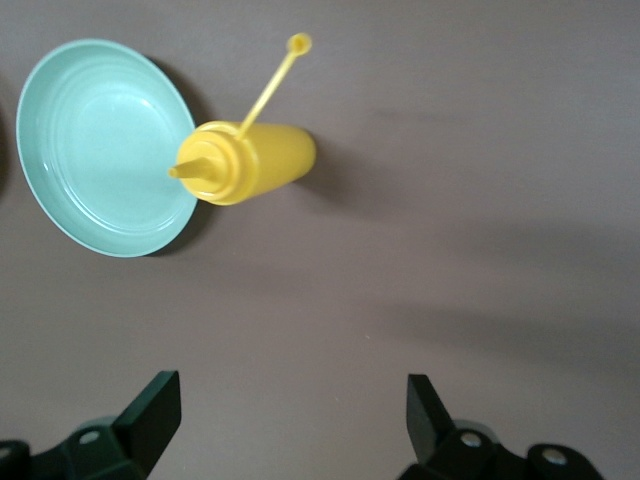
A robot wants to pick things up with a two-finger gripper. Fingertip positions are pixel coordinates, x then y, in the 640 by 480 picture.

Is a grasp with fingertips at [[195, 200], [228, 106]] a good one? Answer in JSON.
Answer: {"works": true}

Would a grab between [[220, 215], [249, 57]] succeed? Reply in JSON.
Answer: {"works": true}

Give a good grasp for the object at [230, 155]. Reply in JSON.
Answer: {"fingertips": [[206, 206], [241, 113]]}

